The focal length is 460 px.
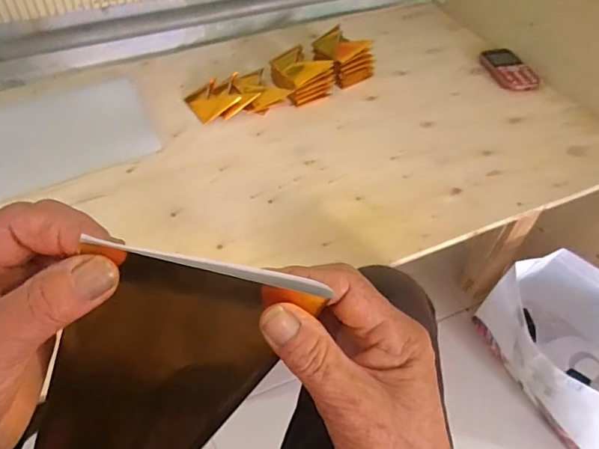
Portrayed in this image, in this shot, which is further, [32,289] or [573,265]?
[573,265]

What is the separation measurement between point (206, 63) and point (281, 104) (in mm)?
227

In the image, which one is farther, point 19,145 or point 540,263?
point 540,263

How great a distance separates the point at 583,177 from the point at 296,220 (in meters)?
0.466

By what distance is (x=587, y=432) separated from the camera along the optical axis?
2.603 ft

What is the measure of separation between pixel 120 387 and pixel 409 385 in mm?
345

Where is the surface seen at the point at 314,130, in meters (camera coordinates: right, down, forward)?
(0.024, -0.159, 0.786)

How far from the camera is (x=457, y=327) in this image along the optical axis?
3.515ft

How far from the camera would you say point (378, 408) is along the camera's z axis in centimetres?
19.3

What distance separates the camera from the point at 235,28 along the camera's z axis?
40.58 inches

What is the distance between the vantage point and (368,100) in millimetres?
868

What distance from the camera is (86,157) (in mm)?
716

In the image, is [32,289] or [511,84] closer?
[32,289]

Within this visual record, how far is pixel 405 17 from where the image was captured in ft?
3.612

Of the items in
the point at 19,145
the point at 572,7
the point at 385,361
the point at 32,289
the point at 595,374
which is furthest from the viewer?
the point at 595,374

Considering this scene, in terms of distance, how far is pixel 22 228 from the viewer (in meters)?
0.175

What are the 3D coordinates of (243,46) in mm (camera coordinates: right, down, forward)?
(-121, -383, 991)

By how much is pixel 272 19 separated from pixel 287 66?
0.258 m

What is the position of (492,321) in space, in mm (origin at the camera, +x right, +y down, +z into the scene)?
(379, 191, 937)

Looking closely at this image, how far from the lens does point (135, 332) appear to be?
0.455 m

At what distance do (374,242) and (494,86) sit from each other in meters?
0.481

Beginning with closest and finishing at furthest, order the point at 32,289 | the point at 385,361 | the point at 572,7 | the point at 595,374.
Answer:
the point at 32,289 < the point at 385,361 < the point at 572,7 < the point at 595,374
